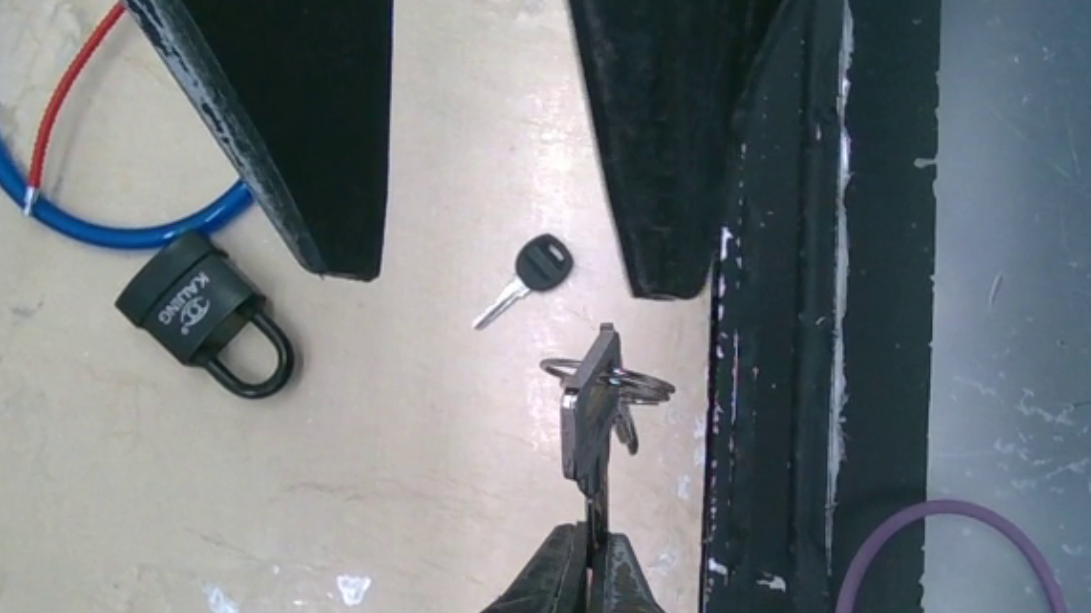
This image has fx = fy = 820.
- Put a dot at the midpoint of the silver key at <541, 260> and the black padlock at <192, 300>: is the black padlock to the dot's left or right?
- left
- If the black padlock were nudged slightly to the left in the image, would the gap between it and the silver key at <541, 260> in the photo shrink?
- no
